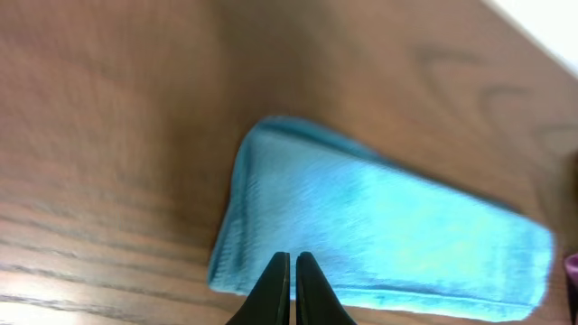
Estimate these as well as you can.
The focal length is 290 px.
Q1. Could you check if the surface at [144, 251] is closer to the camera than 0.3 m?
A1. yes

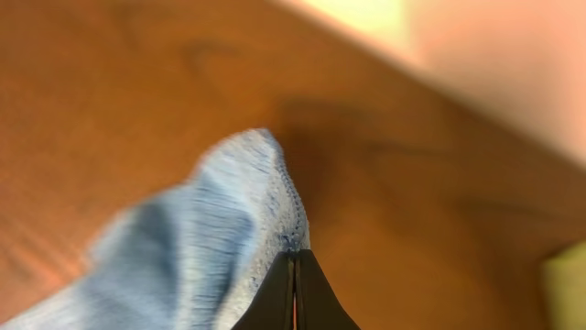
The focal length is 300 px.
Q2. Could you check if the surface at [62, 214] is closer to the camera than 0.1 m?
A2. no

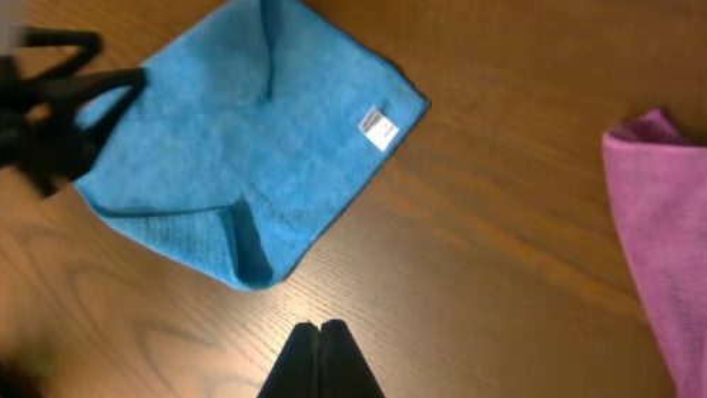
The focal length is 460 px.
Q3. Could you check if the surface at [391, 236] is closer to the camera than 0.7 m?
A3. yes

